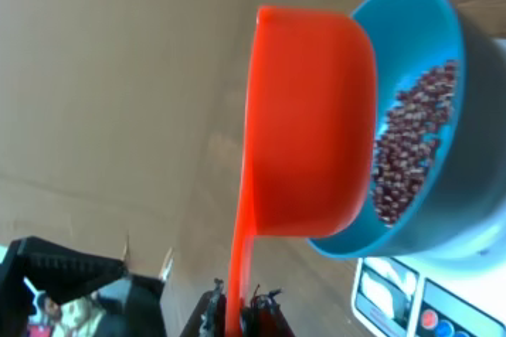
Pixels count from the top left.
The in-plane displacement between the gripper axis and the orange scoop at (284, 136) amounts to 7 millimetres right and 34 millimetres up.
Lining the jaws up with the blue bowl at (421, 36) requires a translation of 113 millimetres right and 12 millimetres up.
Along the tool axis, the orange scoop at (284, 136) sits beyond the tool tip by 15 millimetres.
